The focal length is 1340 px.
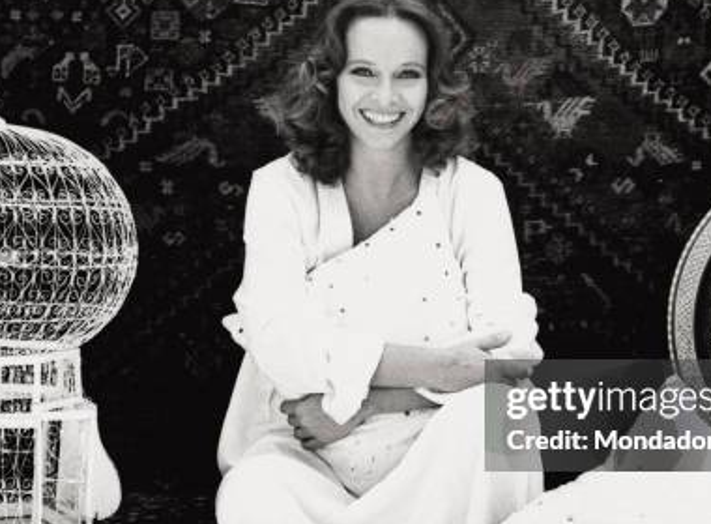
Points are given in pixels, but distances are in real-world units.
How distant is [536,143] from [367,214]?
95cm

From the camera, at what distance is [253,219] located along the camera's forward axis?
8.33 ft

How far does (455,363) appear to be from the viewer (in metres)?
2.35

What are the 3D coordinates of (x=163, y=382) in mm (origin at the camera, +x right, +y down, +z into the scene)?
(-493, 310, 3464)

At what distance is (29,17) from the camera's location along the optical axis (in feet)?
11.1

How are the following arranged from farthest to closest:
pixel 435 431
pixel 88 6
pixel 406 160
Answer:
pixel 88 6
pixel 406 160
pixel 435 431

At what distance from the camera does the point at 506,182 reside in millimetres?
3427

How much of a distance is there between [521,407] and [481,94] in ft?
4.26

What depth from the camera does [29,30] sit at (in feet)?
11.1

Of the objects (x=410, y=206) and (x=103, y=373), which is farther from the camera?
(x=103, y=373)

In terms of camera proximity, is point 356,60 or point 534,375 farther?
point 534,375

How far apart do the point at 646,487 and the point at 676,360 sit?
1.20 meters

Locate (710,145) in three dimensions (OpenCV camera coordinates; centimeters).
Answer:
(89, -29, 336)

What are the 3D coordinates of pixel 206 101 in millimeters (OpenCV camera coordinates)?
(-377, -406, 3422)

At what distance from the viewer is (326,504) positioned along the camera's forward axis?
2.25m

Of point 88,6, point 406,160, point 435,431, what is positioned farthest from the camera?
point 88,6

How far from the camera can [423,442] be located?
224 cm

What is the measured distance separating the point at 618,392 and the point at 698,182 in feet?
1.91

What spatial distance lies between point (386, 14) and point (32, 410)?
3.34 ft

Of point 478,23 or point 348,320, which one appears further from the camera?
point 478,23

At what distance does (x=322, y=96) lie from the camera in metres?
2.61

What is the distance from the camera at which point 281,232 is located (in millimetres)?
2506

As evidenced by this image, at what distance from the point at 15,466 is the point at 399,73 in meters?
1.12
